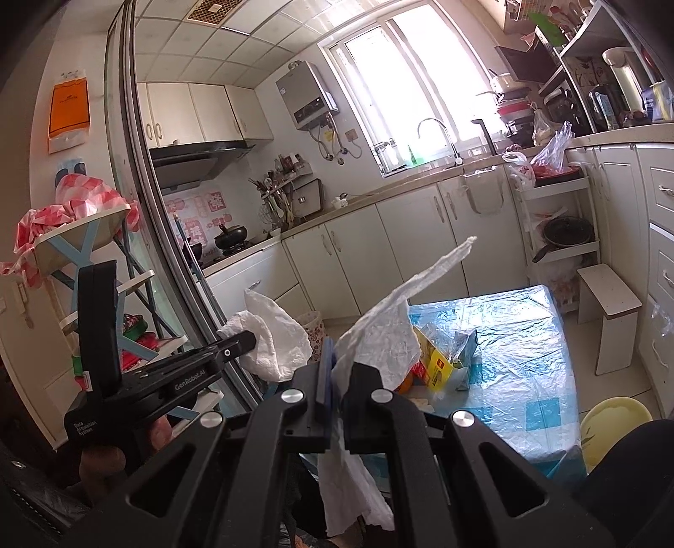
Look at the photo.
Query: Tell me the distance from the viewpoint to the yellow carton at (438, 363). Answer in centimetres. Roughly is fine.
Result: 37 centimetres
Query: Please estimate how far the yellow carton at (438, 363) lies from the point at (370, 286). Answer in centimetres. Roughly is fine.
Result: 124 centimetres
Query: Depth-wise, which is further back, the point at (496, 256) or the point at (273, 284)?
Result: the point at (273, 284)
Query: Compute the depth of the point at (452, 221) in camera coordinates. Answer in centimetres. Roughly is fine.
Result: 119 centimetres
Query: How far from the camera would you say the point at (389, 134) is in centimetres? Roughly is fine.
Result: 169 centimetres
